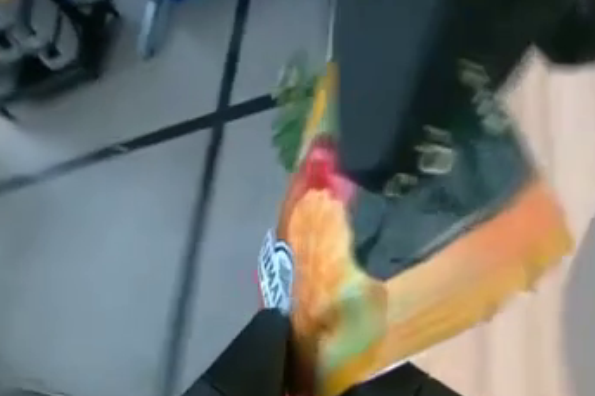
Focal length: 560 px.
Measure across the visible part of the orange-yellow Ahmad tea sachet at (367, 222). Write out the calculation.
True size ≈ 5.2 cm
Edges: (264, 298), (508, 119)
Apparent size = √((508 − 264)² + (298 − 119)²) = 303 px
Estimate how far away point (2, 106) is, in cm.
319.5
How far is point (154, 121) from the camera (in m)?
2.380
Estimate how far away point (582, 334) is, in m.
0.383
